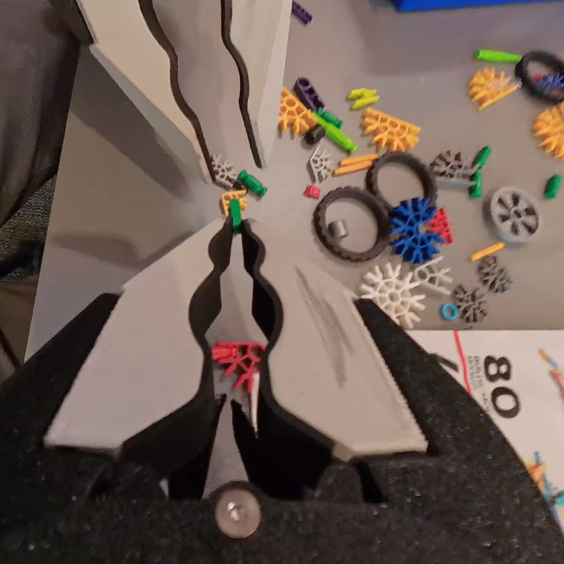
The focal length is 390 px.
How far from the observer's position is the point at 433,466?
65 mm

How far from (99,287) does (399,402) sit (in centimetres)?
15.4

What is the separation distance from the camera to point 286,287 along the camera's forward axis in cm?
10.0

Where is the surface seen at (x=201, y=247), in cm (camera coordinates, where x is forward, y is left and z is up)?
(11.2, 2.5, 1.1)

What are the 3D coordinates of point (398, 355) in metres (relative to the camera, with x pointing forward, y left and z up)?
(0.084, -0.023, -0.014)

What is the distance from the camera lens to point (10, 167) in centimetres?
33.5

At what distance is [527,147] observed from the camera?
0.945ft

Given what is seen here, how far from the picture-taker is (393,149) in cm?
24.6

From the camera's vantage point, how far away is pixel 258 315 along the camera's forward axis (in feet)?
0.373

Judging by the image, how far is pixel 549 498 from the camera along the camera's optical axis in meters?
0.220

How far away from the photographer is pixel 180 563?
0.155 feet

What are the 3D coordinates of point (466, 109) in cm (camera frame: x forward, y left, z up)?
(28.0, -12.3, 12.1)

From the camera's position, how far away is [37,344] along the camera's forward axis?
0.166 meters
